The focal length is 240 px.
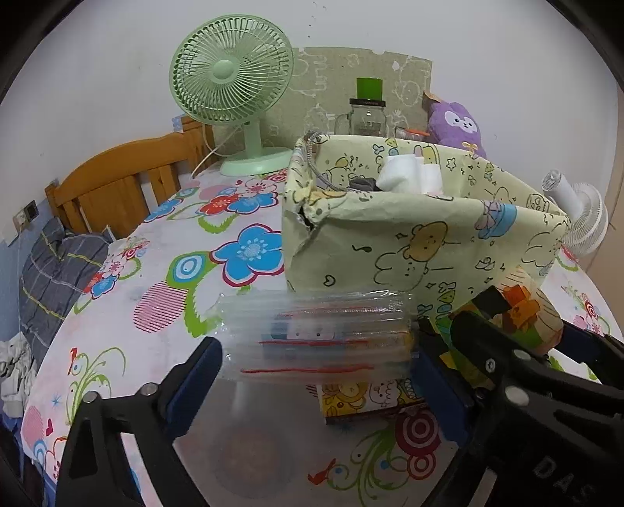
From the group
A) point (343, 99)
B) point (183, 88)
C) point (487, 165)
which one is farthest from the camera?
point (343, 99)

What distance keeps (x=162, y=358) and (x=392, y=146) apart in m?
0.268

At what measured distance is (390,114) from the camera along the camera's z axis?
0.476m

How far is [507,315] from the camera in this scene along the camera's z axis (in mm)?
101

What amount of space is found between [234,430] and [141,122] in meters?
0.778

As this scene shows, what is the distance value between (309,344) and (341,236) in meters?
0.051

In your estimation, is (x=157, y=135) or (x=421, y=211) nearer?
(x=421, y=211)

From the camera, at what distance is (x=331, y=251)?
9.8 cm

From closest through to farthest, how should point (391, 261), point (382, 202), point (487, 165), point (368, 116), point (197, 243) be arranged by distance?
1. point (382, 202)
2. point (391, 261)
3. point (487, 165)
4. point (197, 243)
5. point (368, 116)

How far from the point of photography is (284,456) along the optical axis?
0.316 ft

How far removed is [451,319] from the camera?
0.136 m

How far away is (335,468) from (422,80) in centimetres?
69.9

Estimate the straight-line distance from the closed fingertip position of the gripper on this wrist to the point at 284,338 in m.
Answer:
0.026

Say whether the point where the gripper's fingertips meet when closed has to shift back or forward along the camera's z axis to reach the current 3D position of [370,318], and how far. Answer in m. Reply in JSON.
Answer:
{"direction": "back", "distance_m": 0.021}

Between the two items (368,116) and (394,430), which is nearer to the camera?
(394,430)

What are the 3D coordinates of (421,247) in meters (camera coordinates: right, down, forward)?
(0.049, -0.012, 0.101)

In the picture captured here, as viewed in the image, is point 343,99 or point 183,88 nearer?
point 183,88

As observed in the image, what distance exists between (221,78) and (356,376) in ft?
1.357

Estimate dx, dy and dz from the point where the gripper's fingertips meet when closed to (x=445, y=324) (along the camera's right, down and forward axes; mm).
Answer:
(83, -2, 2)

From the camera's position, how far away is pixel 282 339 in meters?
0.109

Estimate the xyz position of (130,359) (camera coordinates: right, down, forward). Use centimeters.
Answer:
(-14.1, 6.6, 13.4)

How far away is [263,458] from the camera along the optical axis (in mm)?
95

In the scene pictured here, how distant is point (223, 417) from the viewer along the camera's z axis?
112mm

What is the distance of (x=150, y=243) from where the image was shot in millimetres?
252

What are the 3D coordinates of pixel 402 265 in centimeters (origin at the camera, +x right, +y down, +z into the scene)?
(4.2, -0.3, 10.8)

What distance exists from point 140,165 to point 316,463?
79.2 centimetres

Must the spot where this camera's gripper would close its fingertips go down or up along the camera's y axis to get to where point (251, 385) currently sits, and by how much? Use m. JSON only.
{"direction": "down", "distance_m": 0.032}
